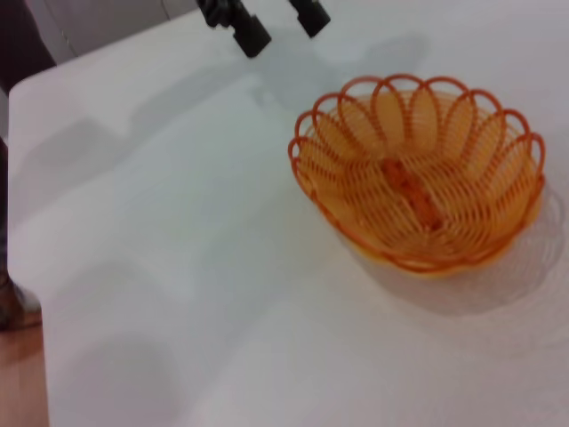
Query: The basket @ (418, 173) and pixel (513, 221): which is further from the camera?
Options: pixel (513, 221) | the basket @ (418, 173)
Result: the basket @ (418, 173)
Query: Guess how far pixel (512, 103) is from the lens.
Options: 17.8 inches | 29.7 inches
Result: 17.8 inches
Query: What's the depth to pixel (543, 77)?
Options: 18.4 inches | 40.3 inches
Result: 18.4 inches
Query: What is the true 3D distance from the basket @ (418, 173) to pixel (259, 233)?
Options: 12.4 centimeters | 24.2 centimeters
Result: 12.4 centimeters
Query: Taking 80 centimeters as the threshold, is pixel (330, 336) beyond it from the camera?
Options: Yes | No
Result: No
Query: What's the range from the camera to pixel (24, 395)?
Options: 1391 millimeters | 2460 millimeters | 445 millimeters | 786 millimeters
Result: 1391 millimeters
